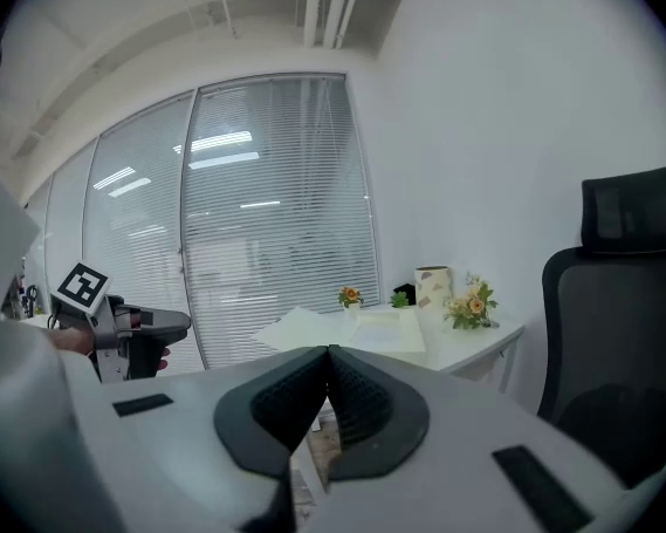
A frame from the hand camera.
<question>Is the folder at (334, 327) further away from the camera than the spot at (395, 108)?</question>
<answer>No.</answer>
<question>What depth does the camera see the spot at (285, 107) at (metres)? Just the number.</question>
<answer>0.858</answer>
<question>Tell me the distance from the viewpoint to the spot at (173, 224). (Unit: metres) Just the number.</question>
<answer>0.749</answer>
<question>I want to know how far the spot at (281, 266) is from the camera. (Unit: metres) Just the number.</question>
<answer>0.895</answer>
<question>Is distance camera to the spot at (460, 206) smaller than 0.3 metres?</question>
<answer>No.</answer>
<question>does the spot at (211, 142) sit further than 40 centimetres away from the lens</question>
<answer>Yes.</answer>
